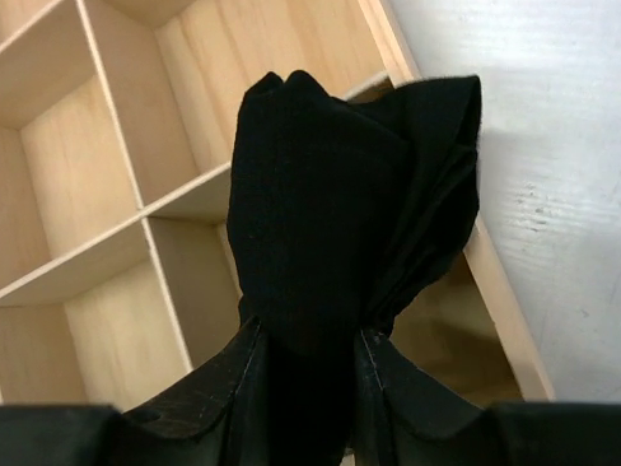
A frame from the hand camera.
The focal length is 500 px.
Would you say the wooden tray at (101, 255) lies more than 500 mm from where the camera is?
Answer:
No
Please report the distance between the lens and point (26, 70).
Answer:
257 mm
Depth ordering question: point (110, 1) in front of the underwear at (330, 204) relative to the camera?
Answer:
No
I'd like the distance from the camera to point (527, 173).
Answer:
185 mm
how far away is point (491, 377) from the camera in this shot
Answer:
183 mm
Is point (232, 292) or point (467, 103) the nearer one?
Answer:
Point (467, 103)
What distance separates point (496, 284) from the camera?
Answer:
142 mm
